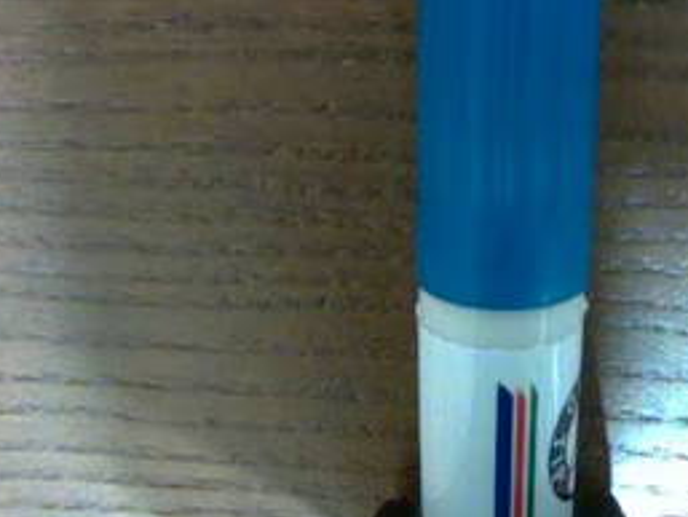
Question: What's the spatial distance between the blue-capped marker at (512, 159) and point (563, 480) in mm? No need to be exact.
Answer: 31

Question: Which one is less deep in the scene, point (186, 437) or point (563, 480)?
Answer: point (563, 480)

Question: Please report the distance between the lens and point (368, 199). Give it in mm. No need to be exact.
Answer: 85

Question: Give me the depth of the blue-capped marker at (512, 159). Give it in mm. No need to be exact.
Answer: 70

Question: Tell me how far into the scene point (654, 333) sits, measured from the camera. Give it in mm. No need to be exact.
Answer: 85

Question: What is the depth value of point (215, 70) in mm? No need to be exact.
Answer: 83

Question: Depth of point (667, 354) from the viewer in mm? No need to be exact.
Answer: 86

Question: Please report the distance between the lens and point (571, 49). Give it in mm. No need to be exact.
Answer: 68

